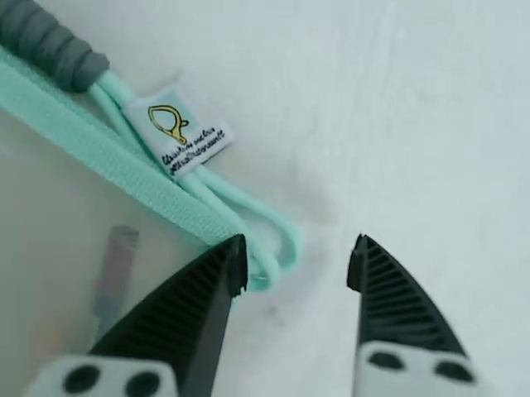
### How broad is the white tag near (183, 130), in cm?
2.7 cm

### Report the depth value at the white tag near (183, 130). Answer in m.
0.138 m

